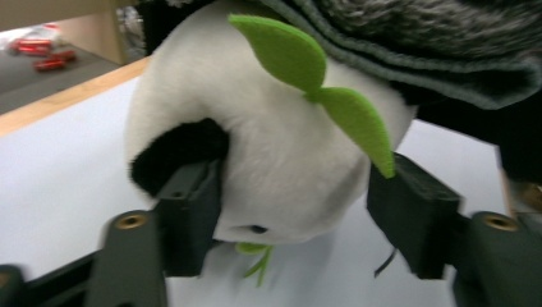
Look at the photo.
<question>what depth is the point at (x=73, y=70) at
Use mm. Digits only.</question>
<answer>1572</answer>
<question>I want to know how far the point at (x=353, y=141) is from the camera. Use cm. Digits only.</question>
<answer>8.6</answer>
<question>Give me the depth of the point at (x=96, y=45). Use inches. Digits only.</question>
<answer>66.7</answer>
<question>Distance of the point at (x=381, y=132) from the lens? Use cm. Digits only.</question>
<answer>7.6</answer>
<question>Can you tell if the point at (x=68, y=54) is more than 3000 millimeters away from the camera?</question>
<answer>nope</answer>
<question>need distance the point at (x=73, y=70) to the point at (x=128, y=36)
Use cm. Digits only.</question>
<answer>47.5</answer>
